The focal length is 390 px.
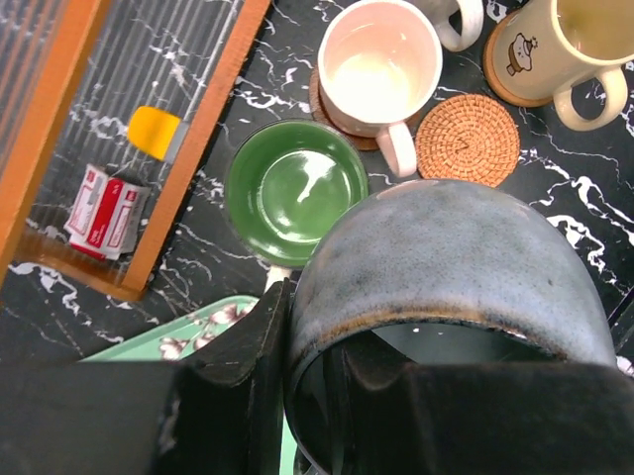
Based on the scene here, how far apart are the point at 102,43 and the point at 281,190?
23.0 cm

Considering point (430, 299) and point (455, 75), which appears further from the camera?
point (455, 75)

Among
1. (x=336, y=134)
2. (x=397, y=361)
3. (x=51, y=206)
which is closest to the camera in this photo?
(x=397, y=361)

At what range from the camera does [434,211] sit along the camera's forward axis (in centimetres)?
10.3

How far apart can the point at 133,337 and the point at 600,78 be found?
0.471m

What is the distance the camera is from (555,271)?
91mm

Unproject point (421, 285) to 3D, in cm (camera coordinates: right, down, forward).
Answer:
(2.4, 1.0, 8.5)

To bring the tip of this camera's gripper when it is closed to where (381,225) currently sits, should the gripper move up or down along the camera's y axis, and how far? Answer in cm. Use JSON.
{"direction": "up", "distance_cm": 2.3}

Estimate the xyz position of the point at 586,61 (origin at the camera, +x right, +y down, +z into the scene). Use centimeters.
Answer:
(19.1, -12.3, 26.4)

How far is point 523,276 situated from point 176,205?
0.331m

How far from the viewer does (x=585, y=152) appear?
1.209 feet

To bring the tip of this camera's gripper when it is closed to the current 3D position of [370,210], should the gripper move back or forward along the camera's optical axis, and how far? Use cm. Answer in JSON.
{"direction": "back", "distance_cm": 3.5}

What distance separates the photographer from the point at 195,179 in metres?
0.386

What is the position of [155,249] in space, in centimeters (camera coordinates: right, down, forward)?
(-14.8, 0.9, 37.0)

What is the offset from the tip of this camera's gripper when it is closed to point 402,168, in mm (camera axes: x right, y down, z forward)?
(72, -73, 145)

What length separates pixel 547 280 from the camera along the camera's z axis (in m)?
0.088

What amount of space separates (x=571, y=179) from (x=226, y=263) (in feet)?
1.140

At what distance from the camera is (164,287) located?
0.398 metres

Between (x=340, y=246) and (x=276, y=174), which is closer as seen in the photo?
(x=340, y=246)

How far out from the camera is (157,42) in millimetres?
373

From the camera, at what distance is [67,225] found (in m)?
0.371

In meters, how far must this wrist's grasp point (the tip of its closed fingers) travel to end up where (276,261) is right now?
0.121

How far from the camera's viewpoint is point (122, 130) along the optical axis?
0.383 m

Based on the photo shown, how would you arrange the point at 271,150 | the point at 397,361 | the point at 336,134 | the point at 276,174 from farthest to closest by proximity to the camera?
the point at 276,174, the point at 271,150, the point at 336,134, the point at 397,361

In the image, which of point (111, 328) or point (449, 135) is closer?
point (449, 135)

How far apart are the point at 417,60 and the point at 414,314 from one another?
27.8 cm

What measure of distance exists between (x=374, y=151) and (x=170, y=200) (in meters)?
0.200
